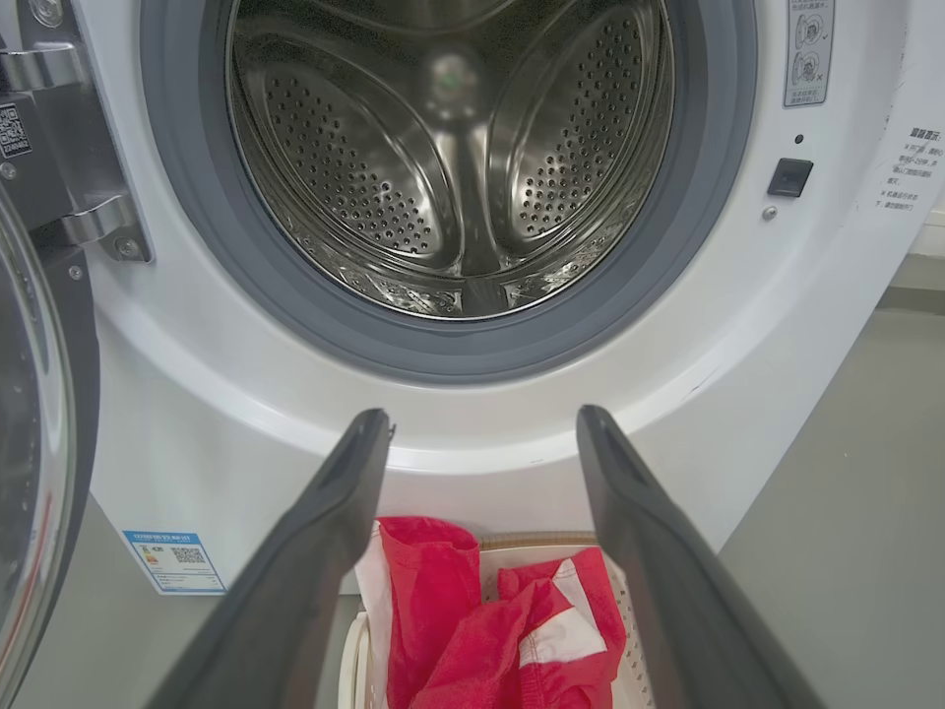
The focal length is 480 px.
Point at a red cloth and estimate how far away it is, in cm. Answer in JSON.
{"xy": [523, 651], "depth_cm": 35.0}
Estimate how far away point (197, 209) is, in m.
0.272
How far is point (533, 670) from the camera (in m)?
0.339
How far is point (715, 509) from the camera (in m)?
0.429
